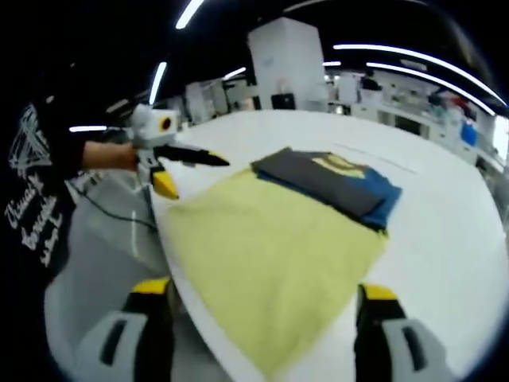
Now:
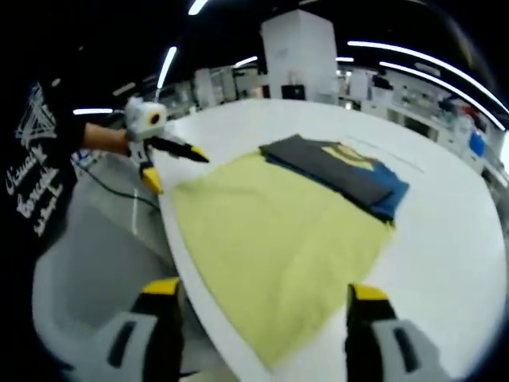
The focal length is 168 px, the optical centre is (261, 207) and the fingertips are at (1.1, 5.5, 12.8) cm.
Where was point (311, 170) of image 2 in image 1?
[301, 184]
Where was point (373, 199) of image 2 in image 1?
[364, 209]
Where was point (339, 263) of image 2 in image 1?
[331, 276]
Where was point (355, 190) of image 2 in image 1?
[346, 201]
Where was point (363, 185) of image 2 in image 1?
[353, 195]
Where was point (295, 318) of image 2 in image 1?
[290, 331]
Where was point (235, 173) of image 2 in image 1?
[228, 192]
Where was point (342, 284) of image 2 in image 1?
[335, 297]
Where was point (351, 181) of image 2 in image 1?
[341, 192]
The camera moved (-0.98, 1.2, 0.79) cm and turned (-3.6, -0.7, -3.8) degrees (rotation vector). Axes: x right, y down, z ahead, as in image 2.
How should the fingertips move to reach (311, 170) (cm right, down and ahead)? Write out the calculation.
In image 1: (301, 184)
Lens distortion: small
Without the rotation = (301, 184) rotated by (3.6, 0.7, 3.8) degrees = (305, 176)
Shift in x = 305 - 311 = -6 px, too small to triangulate
Estimated depth ≈ 31.4 cm
Right of the camera ≈ 9.7 cm
Down from the camera ≈ -7.2 cm
Offset = (right, down, depth) - fingertips = (9.7, -7.2, 31.4) - (1.1, 5.5, 12.8) = (8.6, -12.7, 18.6) cm
Between the fingers? no
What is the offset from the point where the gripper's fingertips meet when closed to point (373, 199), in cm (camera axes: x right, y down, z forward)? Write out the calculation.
In image 1: (364, 209)
Lens distortion: too large to triangulate
Estimated depth ≈ 23.2 cm
Right of the camera ≈ 18.4 cm
Down from the camera ≈ -1.3 cm
Offset = (right, down, depth) - fingertips = (18.4, -1.3, 23.2) - (1.1, 5.5, 12.8) = (17.3, -6.8, 10.4) cm
Between the fingers? no
